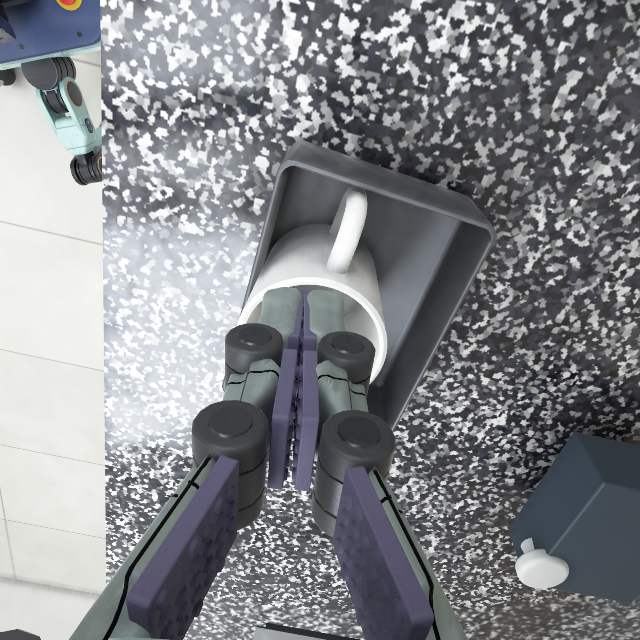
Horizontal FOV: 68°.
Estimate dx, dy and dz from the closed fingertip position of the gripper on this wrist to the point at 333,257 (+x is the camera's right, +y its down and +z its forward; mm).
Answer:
(13, -39, 97)

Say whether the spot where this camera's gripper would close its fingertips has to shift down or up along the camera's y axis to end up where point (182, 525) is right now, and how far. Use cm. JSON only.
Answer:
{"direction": "down", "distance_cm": 2.4}

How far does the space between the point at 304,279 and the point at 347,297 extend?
102 millimetres

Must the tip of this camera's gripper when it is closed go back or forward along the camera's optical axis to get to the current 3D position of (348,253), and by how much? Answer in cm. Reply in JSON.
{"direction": "forward", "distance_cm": 9.4}

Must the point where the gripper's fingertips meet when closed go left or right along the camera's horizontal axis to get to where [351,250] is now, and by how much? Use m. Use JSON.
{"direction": "right", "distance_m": 0.021}

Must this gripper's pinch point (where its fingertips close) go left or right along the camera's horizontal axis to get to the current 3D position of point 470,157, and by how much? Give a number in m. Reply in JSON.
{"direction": "right", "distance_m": 0.097}

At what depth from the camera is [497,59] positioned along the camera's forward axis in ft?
0.86

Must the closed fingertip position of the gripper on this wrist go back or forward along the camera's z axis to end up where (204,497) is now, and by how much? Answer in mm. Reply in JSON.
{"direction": "back", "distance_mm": 62}

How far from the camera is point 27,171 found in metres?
1.23

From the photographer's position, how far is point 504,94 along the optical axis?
10.60 inches

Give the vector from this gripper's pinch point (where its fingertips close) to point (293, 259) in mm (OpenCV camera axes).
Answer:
(-8, -41, 114)

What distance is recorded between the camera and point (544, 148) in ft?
0.93

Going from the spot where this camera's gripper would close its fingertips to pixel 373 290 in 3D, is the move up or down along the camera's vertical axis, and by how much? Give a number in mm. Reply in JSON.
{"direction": "up", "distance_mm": 24}

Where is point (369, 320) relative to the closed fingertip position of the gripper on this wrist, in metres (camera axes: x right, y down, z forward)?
(0.037, -0.008, 0.156)

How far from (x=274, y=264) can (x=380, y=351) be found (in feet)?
0.25

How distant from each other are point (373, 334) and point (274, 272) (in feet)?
0.23

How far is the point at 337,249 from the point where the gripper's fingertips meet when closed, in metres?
0.10

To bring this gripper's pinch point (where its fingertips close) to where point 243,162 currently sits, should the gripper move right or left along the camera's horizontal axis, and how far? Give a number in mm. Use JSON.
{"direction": "left", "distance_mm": 42}

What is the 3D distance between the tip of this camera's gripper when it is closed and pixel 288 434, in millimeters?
42

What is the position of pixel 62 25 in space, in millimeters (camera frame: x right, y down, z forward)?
(-437, -499, 802)
